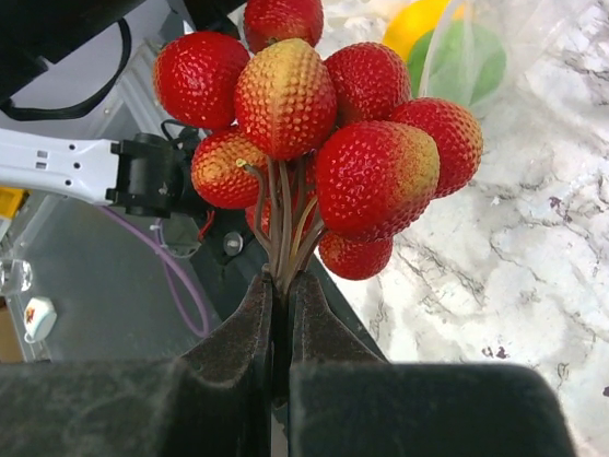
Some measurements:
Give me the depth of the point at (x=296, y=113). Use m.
0.127 m

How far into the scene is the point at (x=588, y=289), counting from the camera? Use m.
0.335 m

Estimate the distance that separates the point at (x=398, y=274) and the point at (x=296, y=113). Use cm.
32.0 cm

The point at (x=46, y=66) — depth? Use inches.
6.3 in

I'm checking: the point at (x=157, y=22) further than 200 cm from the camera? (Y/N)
N

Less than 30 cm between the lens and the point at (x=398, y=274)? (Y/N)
N

